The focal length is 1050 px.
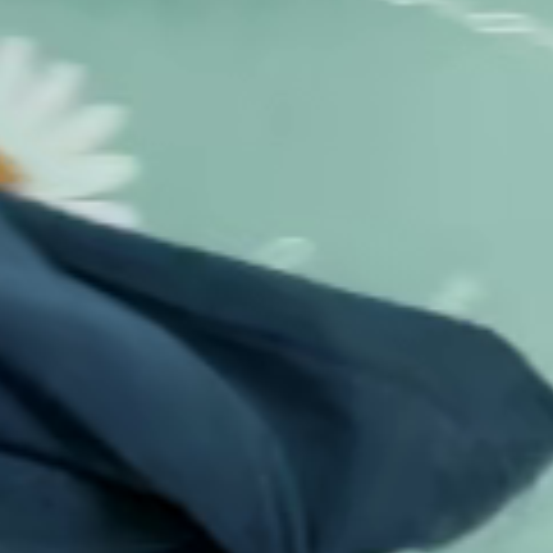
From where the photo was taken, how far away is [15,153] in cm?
40.6

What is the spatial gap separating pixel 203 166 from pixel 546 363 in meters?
0.152

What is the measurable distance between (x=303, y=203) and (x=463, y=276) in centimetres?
6.7

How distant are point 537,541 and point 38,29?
0.904 feet

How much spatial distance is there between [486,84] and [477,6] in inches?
1.11

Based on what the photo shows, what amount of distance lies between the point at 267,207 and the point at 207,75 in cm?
5.4

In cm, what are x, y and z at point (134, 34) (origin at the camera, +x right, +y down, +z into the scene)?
(-5.3, -9.1, 40.1)

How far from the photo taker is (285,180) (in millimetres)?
402

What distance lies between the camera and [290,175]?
0.402 metres

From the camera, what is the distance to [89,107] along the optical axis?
15.90 inches

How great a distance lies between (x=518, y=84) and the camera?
39.4 cm

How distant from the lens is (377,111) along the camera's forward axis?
399 mm

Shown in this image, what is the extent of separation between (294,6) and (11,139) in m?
0.118

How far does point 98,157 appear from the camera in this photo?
40.5 centimetres

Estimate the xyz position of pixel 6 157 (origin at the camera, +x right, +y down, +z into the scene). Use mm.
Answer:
(-103, -45, 406)

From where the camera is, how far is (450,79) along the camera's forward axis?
0.396 m

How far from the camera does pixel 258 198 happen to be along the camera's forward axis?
0.403 metres

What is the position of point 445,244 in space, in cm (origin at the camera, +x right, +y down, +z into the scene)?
(6.4, -1.2, 40.0)
